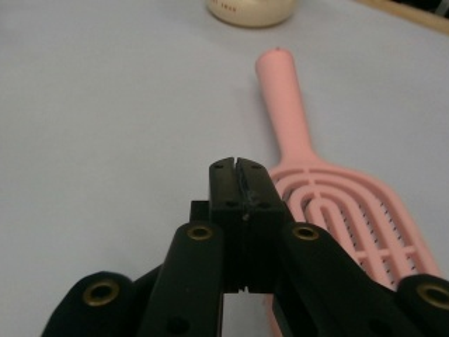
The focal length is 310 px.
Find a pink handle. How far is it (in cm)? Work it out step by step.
Location: (275, 68)
Opposite edges: (269, 110), (301, 102)
Apparent span = √((301 − 269)² + (110 − 102)²) = 33 px
Real span ≈ 2.2 cm
Depth = focal length × real span ÷ apparent span = 310 × 2.2 ÷ 33 = 20.7 cm
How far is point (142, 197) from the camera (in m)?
0.190
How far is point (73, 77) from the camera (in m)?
0.264
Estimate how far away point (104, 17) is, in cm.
33.5
